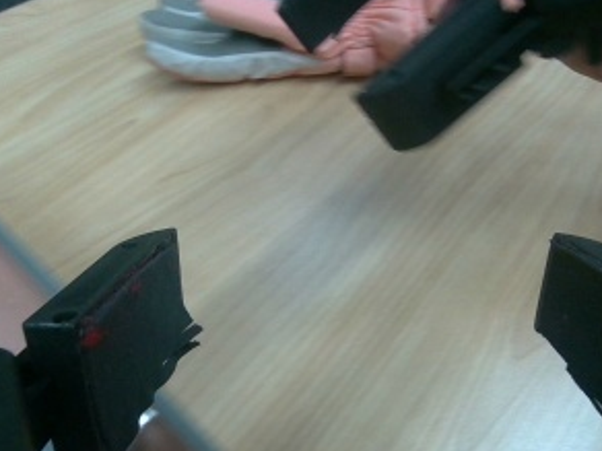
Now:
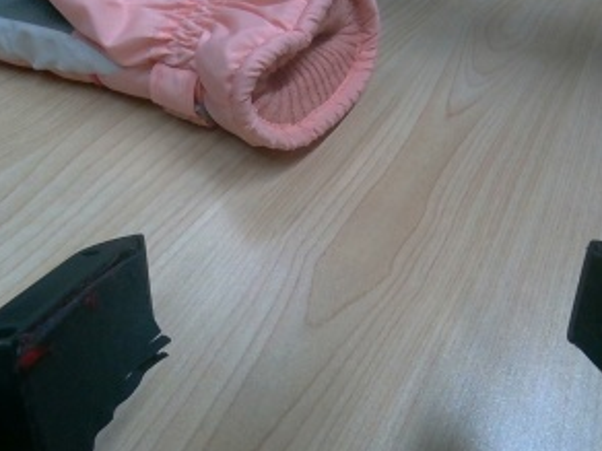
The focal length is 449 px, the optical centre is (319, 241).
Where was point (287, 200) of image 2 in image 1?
[493, 269]
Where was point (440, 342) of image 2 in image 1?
hidden
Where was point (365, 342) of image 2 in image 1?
[547, 373]
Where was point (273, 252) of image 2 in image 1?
[488, 306]
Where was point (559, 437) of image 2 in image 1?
out of view
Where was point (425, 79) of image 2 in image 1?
[584, 172]
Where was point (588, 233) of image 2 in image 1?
out of view
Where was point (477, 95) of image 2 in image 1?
out of view
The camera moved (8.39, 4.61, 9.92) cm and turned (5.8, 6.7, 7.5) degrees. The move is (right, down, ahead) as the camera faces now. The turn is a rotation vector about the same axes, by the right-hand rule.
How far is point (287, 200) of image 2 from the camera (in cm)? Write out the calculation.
In image 1: (493, 269)
Lens distortion: small
Without the rotation = (493, 269) rotated by (-5.8, -6.7, -7.5) degrees = (441, 294)
Parallax in x = 441 - 287 = 154 px
Pixels from centre = 441 - 319 = 122 px
Depth = (focal length × move right - pixels from centre × move ahead) / parallax = (449 × 8.39 - 122 × 9.92) / 154 = (3767.11 - 1210.24) / 154 = 2556.87 / 154 = 16.6 cm
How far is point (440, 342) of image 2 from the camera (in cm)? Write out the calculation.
In image 1: hidden, so can't triangulate
Depth by eye ≈ 13.2 cm
